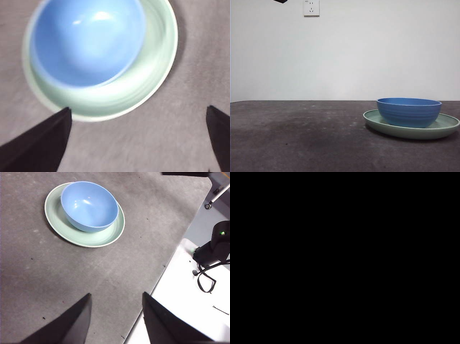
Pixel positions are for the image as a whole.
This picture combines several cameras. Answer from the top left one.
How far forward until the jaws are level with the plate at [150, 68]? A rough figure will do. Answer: I'd say 17 cm.
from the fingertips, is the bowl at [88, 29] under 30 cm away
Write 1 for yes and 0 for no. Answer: 1
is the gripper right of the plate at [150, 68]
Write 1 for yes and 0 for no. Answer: 0
